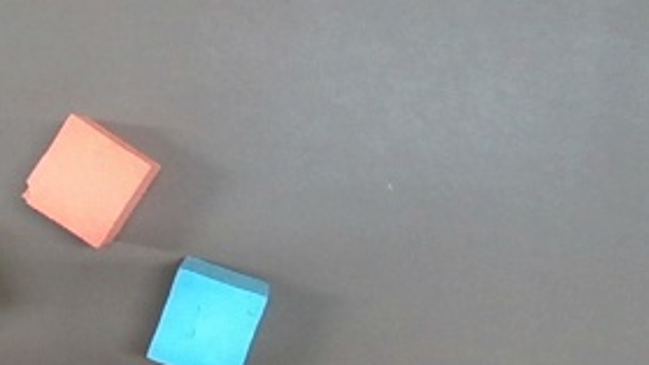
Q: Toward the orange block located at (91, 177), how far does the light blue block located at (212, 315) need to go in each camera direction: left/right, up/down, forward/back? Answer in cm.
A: left by 7.4 cm, up by 8.4 cm, back by 0.6 cm
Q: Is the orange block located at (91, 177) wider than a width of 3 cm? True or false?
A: true
